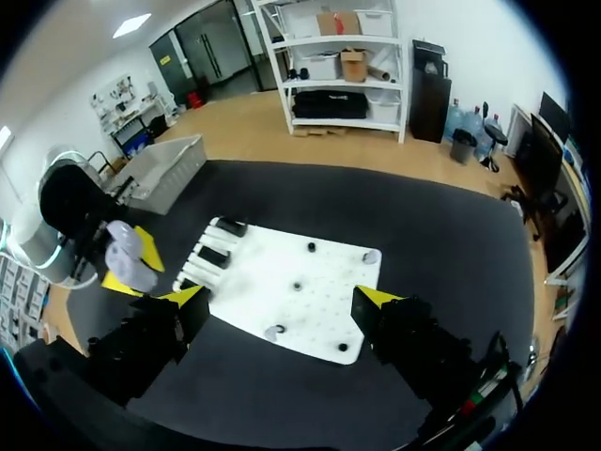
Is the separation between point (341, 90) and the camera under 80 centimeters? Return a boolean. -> false
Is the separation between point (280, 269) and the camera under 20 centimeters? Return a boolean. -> false
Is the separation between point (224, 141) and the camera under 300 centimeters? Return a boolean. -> true
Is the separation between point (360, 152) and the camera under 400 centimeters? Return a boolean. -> true
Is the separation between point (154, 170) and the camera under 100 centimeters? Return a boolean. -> true
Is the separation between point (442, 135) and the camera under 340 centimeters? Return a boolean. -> true
